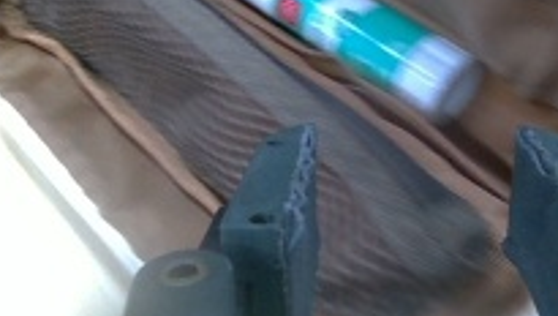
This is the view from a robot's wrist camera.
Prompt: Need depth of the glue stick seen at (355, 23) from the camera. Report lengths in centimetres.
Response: 18.5 cm

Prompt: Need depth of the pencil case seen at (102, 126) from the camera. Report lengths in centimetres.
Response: 20.0 cm

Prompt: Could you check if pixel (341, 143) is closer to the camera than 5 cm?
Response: No

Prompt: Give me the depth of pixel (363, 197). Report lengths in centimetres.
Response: 11.5 cm

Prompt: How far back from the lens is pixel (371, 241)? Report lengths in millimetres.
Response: 109 mm

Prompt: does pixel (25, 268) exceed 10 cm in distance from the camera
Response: Yes

